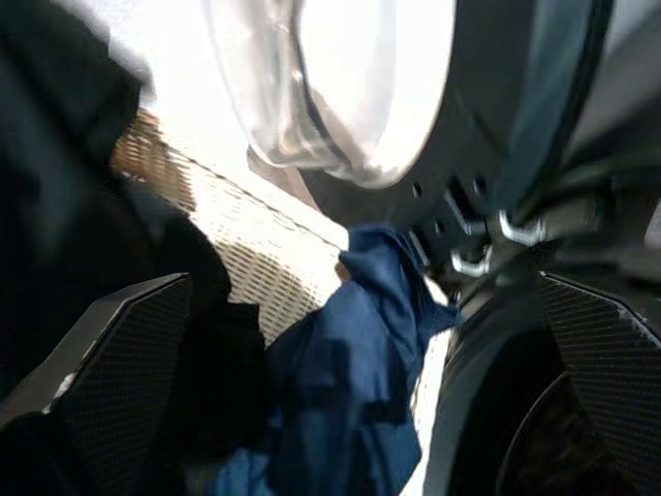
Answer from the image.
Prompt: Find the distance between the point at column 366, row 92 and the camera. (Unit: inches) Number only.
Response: 8.6

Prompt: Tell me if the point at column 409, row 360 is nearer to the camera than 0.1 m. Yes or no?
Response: No

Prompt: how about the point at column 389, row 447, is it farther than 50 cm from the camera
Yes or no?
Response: No

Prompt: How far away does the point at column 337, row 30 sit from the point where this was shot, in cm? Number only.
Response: 21.5

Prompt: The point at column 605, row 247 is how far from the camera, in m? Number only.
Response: 0.156

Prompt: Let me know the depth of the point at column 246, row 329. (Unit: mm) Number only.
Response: 291

